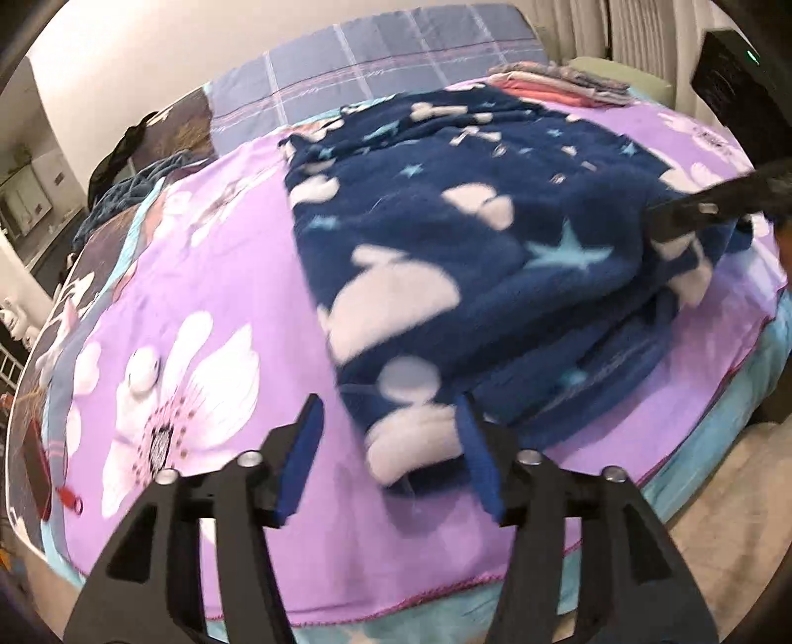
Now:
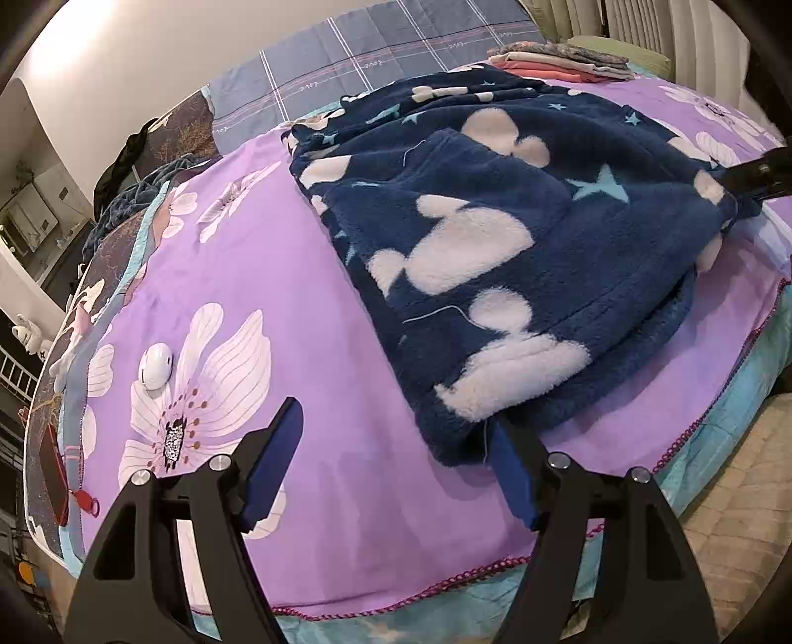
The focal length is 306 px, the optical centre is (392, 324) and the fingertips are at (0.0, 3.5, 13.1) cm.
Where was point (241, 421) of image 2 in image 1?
[230, 434]
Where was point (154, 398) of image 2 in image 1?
[140, 402]
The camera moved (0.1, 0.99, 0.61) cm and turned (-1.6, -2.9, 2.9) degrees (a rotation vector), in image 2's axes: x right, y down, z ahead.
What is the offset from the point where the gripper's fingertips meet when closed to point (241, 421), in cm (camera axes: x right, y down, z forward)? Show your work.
Match in image 1: (230, 434)
Lens distortion: too large to triangulate
Depth by eye ≈ 16.4 cm
Right of the camera ≈ -9.2 cm
Down from the camera ≈ 5.9 cm
Offset = (right, down, depth) - fingertips = (-9.2, 5.9, 16.4) - (0.0, 3.5, 13.1) = (-9.2, 2.4, 3.3) cm
Would closing now pinch that exact spot? no
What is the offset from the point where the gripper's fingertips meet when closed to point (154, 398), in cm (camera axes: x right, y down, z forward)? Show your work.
Match in image 1: (140, 402)
Lens distortion: too large to triangulate
Depth by eye ≈ 23.0 cm
Right of the camera ≈ -23.8 cm
Down from the camera ≈ 7.4 cm
Offset = (right, down, depth) - fingertips = (-23.8, 7.4, 23.0) - (0.0, 3.5, 13.1) = (-23.8, 3.9, 9.9) cm
Would closing now pinch that exact spot? no
